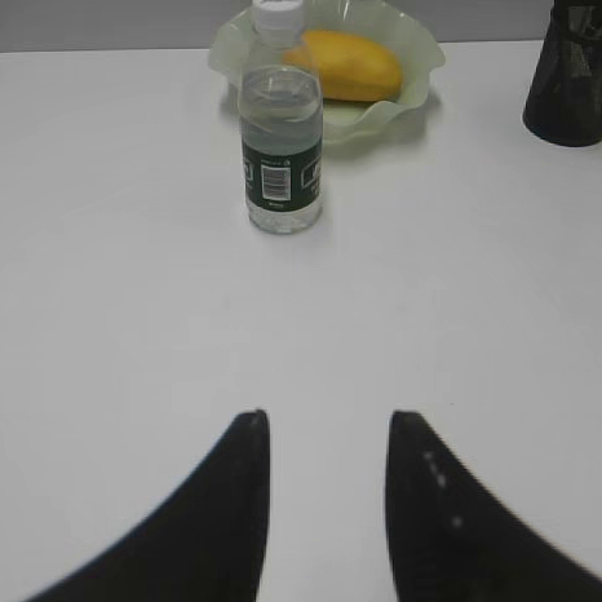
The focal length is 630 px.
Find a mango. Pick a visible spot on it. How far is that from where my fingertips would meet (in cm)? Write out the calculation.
Where the fingertips would meet: at (325, 452), depth ≈ 12.0 cm
Mango: at (349, 69), depth ≈ 58.0 cm
Ahead = object depth - fingertip depth = 58.0 - 12.0 = 46.0 cm
Right of the fingertips ≈ 3.1 cm
Down from the fingertips ≈ -22.8 cm
Distance = √(ahead² + right² + down²) = √(46.0² + 3.1² + (-22.8)²) = 51.4 cm
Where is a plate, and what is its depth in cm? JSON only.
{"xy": [408, 96], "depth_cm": 58.2}
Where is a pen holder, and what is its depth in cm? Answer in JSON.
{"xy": [580, 71], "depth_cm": 52.9}
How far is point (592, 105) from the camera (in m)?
0.55
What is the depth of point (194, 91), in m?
0.64
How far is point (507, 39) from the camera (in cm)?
70.2
